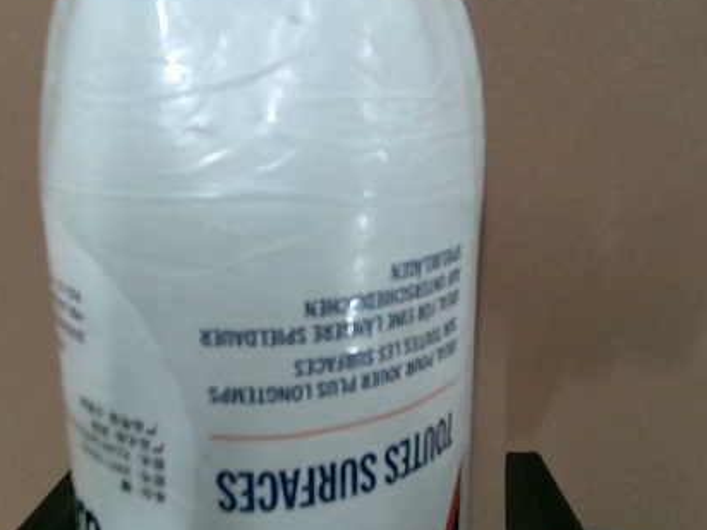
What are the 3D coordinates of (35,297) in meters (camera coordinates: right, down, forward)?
(-0.082, 0.008, 0.171)

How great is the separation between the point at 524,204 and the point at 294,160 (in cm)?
7.6

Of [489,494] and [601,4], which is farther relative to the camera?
[489,494]

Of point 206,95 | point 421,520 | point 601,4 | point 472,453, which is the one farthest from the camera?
point 472,453

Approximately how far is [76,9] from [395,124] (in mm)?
57

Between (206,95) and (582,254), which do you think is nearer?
(206,95)

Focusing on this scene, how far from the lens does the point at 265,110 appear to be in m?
0.101

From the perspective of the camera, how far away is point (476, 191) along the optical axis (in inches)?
5.39

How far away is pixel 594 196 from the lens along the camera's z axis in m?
0.158

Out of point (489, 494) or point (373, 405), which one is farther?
point (489, 494)

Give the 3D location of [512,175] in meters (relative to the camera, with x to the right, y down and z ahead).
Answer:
(0.038, -0.021, 0.157)

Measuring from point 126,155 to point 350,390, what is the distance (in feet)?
0.168

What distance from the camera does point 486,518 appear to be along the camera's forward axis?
182 mm

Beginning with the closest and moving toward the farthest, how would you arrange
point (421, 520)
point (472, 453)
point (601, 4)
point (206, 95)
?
point (206, 95) → point (421, 520) → point (601, 4) → point (472, 453)

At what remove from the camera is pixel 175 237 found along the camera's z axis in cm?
10.1

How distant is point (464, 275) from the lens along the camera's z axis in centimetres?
13.2

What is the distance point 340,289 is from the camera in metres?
0.106

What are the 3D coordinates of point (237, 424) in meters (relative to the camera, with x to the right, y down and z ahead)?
(-0.018, 0.025, 0.105)

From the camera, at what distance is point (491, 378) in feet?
0.561

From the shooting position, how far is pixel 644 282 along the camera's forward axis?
162mm

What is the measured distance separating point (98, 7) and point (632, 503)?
0.565 feet

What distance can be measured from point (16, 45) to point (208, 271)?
0.095 meters

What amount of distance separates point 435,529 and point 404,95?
7.9 cm
